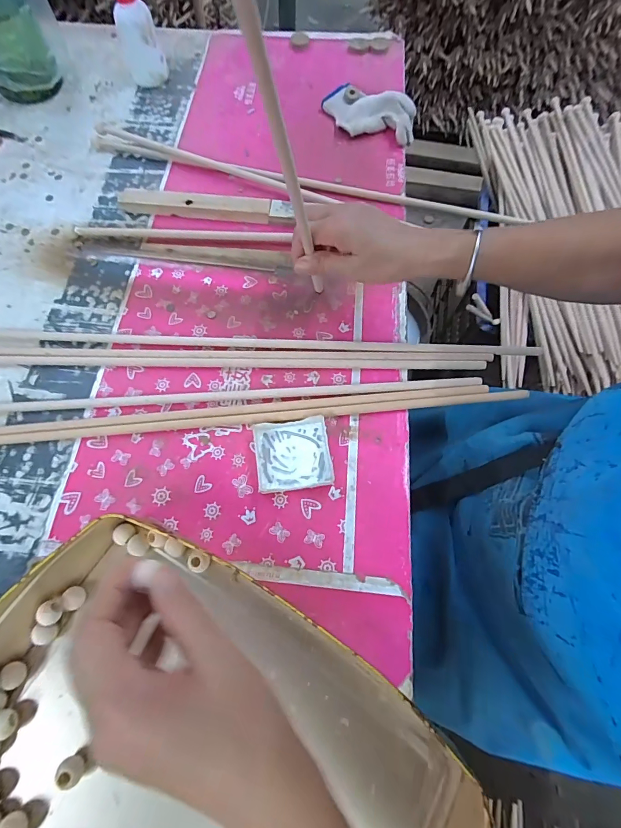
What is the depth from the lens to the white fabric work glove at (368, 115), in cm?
59.8
